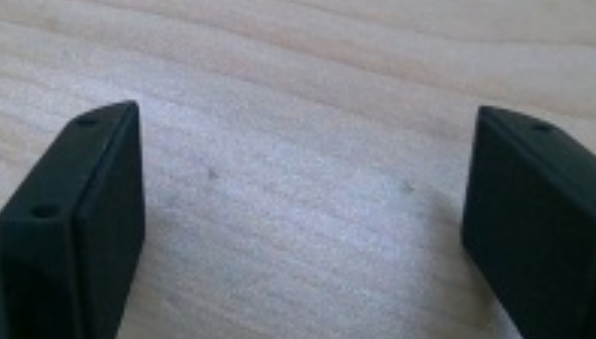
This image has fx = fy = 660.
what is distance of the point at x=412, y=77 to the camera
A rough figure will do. Along the camera's viewing axis, the point at x=412, y=77 is 125 millimetres out.
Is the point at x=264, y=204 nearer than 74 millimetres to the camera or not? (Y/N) N
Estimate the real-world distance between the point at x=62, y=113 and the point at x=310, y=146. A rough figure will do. Taking depth into account, the point at x=62, y=113 and the point at x=310, y=146 are 45 millimetres apart.
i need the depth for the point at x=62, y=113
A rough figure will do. The point at x=62, y=113 lies at roughly 116 millimetres from the camera.
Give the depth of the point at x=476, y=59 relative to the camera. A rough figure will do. The point at x=476, y=59 appears at a camera distance of 128 millimetres.
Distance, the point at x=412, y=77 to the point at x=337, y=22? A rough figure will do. The point at x=412, y=77 and the point at x=337, y=22 sit about 18 millimetres from each other.
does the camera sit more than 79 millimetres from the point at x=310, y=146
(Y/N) Y
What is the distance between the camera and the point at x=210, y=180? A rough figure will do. The point at x=210, y=180 sits 113 millimetres from the camera.
